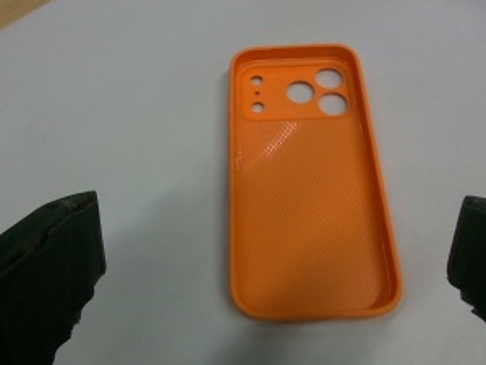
| the orange phone case at pixel (x=315, y=270) camera distance | 16.5 centimeters. |
| the orange phone case at pixel (x=315, y=270) width, estimated | 7.6 centimeters. |
